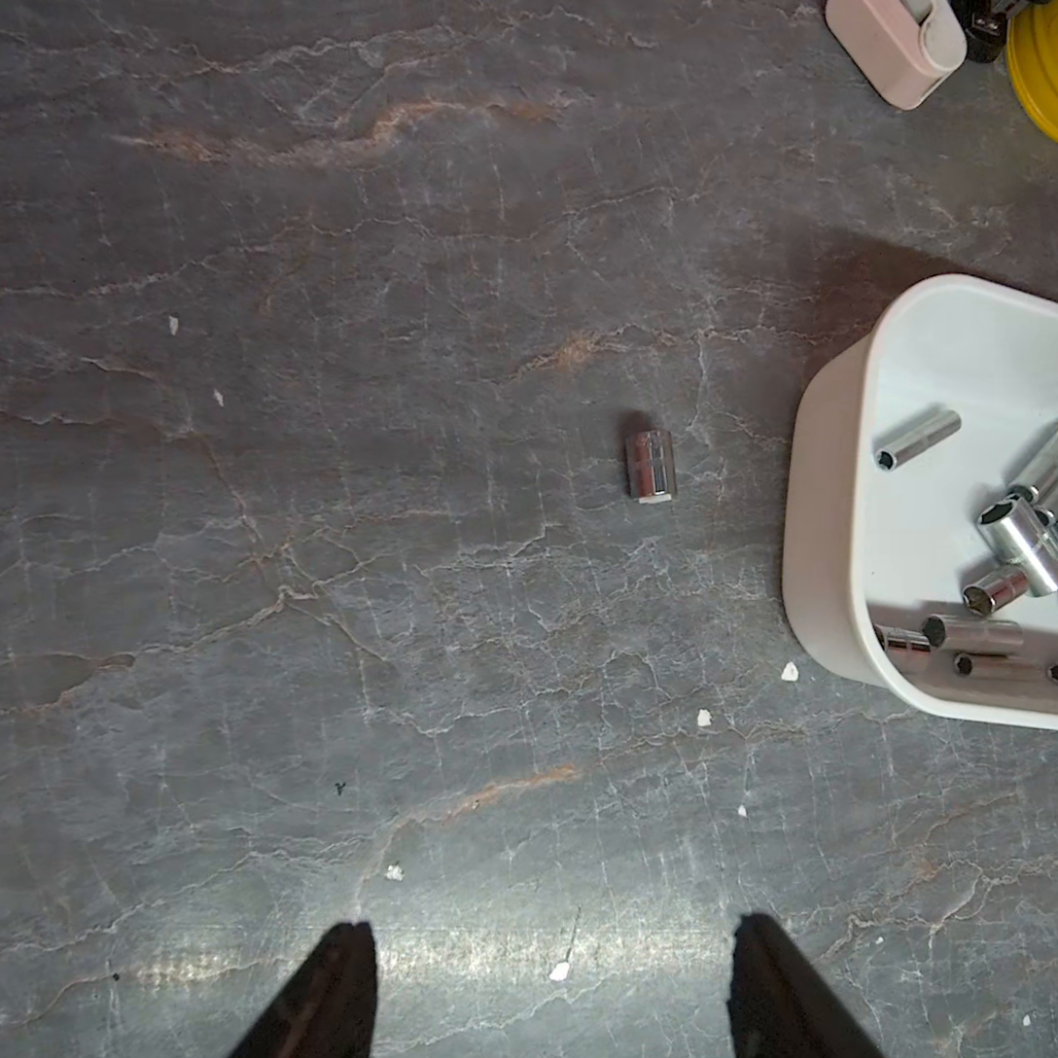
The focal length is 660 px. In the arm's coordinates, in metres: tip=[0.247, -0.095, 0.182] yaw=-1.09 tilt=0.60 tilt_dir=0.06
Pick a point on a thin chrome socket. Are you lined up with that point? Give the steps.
Thin chrome socket: pixel (1021, 545)
Spot straight below the gripper: (433, 748)
Offset right in the image ≈ 0.282 m
Offset up in the image ≈ 0.082 m
Image right, in the arm's axes = (cos(yaw), sin(yaw)) = (cos(-1.09), sin(-1.09)) = (0.462, -0.887)
Image up, in the arm's axes = (-sin(yaw), cos(yaw)) = (0.887, 0.462)
Move = offset right × image right + offset up × image up = 0.282 × (0.462, -0.887) + 0.082 × (0.887, 0.462) = (0.203, -0.212) m
Target = tip + move = (0.247, -0.095) + (0.203, -0.212) = (0.450, -0.307) m
Distance to move = √(0.203² + (-0.212)²) = 0.294 m
Lined up (within 0.02 m)? 0.294 ≥ 0.02, so no
